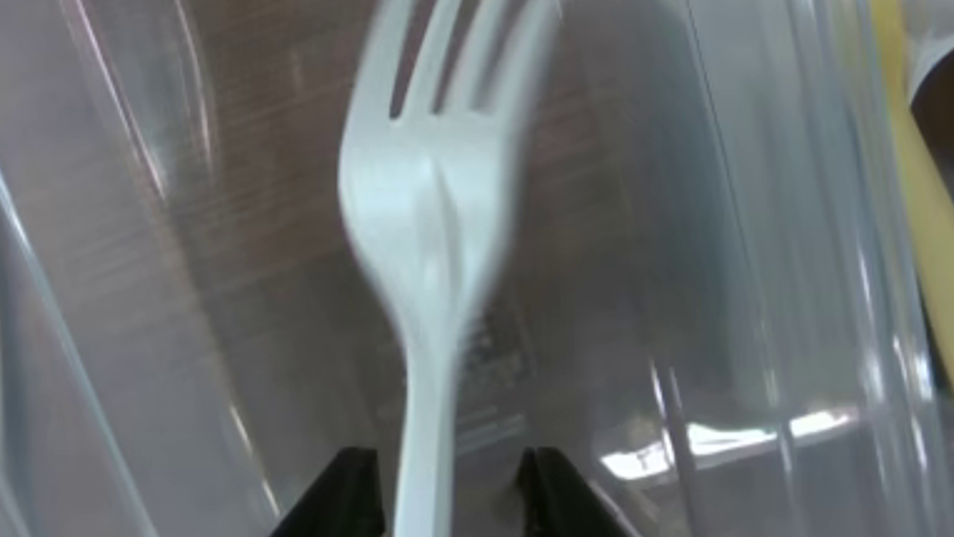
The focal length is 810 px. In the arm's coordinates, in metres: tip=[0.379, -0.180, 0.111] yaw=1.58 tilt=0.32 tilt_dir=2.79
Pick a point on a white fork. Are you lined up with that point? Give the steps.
White fork: at (433, 158)
Going straight down, the gripper lands at: (401, 253)
Offset right in the picture ~ 0.008 m
Offset up in the picture ~ 0.026 m
Picture right, in the arm's axes = (cos(yaw), sin(yaw)) = (cos(1.58), sin(1.58)) = (-0.009, 1.000)
Picture up, in the arm's axes = (-sin(yaw), cos(yaw)) = (-1.000, -0.009)
Move = offset right * picture right + offset up * picture up = 0.008 * (-0.009, 1.000) + 0.026 * (-1.000, -0.009) = (-0.026, 0.008) m
Goal = tip + move = (0.379, -0.180) + (-0.026, 0.008) = (0.353, -0.172) m
Distance to move = sqrt((-0.026)**2 + 0.008**2) = 0.027 m
Lined up (within 0.02 m)? 0.027 >= 0.02, so no
